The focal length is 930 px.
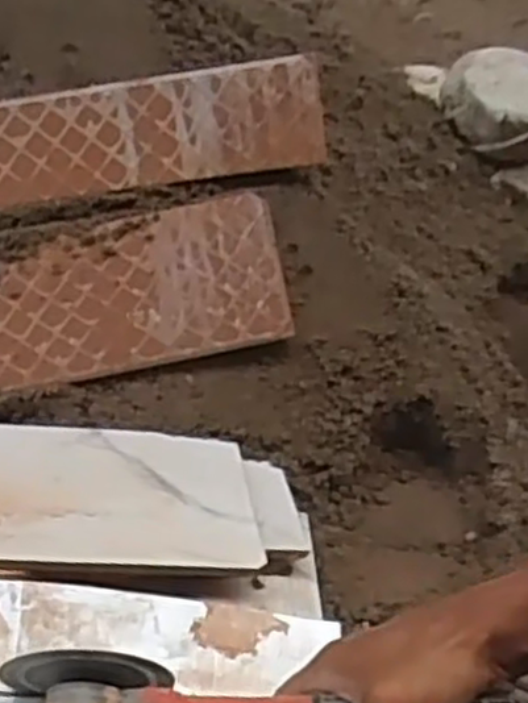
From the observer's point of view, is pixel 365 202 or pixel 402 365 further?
pixel 365 202

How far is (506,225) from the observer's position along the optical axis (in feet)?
3.517

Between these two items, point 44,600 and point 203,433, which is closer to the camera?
point 44,600

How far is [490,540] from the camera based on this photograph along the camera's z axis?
760 millimetres

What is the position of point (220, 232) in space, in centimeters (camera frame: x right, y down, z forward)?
(-3.7, -9.7, 78.4)

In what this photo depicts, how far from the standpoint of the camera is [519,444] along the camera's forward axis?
808 millimetres

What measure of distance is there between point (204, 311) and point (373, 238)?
0.602 ft

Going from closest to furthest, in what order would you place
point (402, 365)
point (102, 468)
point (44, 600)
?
point (44, 600) → point (102, 468) → point (402, 365)

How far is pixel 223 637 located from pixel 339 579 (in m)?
0.205

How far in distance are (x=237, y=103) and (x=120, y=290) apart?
0.592 feet

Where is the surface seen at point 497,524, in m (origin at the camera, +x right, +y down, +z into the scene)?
(0.188, 0.141, 0.764)

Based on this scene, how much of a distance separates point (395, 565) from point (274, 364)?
190 mm

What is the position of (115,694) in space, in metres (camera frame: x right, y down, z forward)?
(-0.076, 0.177, 0.463)

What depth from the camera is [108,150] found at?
0.789 metres

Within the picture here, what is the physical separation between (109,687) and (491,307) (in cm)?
59.4

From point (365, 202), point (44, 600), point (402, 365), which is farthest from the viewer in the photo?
point (365, 202)

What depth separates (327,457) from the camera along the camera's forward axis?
0.773 metres

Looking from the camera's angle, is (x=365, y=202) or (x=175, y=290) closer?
(x=175, y=290)

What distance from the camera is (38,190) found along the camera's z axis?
788 millimetres

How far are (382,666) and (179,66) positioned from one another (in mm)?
558

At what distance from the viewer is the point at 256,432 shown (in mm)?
769

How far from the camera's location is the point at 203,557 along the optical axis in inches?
25.61

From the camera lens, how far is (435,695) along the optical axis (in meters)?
0.418
